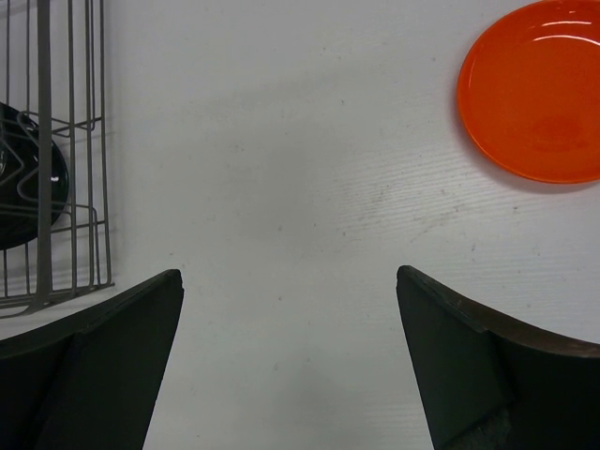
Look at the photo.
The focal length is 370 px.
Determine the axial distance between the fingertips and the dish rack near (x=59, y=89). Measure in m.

0.315 m

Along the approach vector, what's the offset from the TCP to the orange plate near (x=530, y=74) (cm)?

20.3 cm

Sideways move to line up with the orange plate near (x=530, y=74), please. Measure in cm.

right: 19.1 cm

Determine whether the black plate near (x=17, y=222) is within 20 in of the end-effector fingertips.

yes

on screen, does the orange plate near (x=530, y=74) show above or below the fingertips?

above

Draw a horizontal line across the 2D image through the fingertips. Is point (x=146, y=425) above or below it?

below

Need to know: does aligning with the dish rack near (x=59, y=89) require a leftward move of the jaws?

yes

